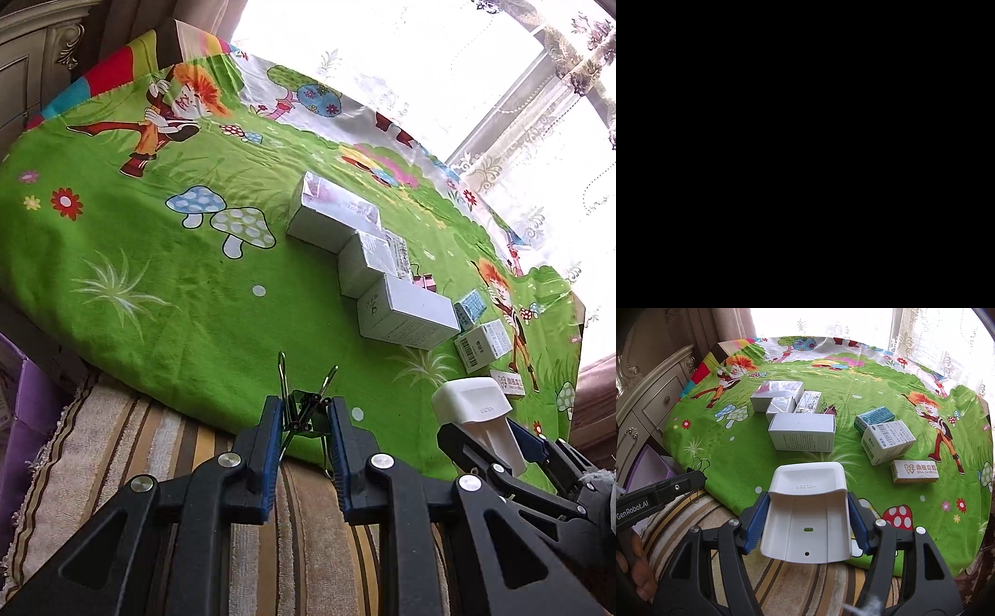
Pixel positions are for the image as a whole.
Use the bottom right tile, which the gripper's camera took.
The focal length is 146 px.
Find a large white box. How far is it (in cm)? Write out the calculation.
Position in the image: (803, 435)
Edges: (768, 430), (835, 433)
Apparent span = √((835 − 768)² + (433 − 430)²) = 67 px
Physical span ≈ 8.4 cm
Distance from the camera = focal length × physical span ÷ apparent span = 146 × 8.4 ÷ 67 = 18.3 cm
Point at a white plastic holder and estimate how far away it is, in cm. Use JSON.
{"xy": [805, 516], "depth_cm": 10.1}
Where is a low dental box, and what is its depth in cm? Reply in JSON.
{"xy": [916, 471], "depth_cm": 15.8}
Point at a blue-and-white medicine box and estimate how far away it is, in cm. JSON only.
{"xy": [888, 442], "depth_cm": 16.0}
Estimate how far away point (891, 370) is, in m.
0.372
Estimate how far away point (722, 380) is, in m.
0.369
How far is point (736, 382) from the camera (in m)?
0.375
